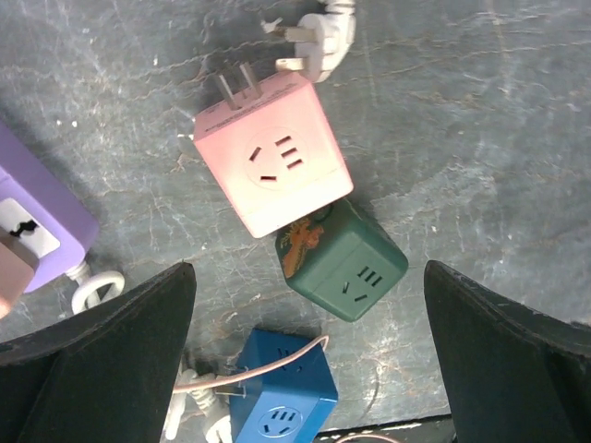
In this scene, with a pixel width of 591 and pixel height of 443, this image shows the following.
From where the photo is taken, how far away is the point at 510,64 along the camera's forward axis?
0.251 metres

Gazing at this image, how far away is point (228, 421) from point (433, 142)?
0.817 ft

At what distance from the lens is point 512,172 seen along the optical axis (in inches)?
11.40

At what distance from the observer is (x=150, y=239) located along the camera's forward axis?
0.259 m

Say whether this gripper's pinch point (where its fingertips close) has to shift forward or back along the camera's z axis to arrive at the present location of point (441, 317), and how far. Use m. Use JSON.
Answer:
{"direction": "back", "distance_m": 0.024}

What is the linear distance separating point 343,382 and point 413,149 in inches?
8.59

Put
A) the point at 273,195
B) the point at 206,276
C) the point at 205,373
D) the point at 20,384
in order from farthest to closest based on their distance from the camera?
the point at 205,373 > the point at 206,276 > the point at 273,195 > the point at 20,384

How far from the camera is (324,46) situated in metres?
0.197

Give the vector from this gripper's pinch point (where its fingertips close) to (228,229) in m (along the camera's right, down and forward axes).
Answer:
(-0.049, -0.014, 0.117)

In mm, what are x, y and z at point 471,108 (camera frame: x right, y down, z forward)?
(117, -75, 260)

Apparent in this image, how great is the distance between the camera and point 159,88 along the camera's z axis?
0.219 metres

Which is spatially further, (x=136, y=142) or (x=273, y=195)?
(x=136, y=142)

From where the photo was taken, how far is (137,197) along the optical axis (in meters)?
0.245

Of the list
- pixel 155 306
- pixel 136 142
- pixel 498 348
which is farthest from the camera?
pixel 136 142

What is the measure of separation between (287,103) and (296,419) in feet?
0.706

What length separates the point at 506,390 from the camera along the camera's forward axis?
84 millimetres

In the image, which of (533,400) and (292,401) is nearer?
(533,400)

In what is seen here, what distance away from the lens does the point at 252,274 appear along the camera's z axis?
0.939 ft

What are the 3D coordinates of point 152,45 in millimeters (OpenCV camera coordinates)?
(-74, -91, 209)

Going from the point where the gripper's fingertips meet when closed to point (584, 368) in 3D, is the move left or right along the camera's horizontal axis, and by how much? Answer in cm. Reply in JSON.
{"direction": "right", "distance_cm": 4.1}

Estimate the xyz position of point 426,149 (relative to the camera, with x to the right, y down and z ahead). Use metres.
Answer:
(0.089, -0.049, 0.267)

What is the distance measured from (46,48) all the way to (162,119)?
62 millimetres

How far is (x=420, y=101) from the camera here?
0.823ft

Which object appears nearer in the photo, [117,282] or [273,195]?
[273,195]

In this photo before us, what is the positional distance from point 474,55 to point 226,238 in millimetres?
197

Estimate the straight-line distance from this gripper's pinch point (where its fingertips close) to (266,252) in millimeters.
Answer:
133

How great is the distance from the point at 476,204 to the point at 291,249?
152mm
